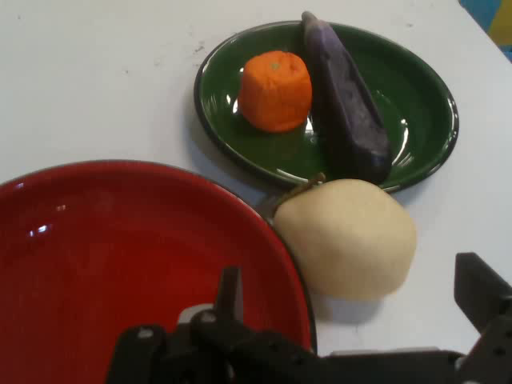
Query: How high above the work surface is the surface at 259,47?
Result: Roughly 1.9 cm.
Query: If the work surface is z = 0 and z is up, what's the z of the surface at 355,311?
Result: Roughly 0.0 cm.
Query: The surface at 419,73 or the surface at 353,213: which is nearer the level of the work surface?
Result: The surface at 419,73.
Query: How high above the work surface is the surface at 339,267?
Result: Roughly 4.2 cm.
